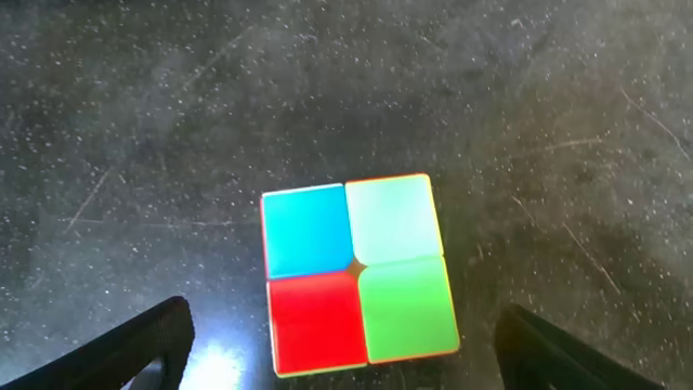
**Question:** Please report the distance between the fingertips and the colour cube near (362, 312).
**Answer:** About 0.7 cm from the colour cube near (362, 312).

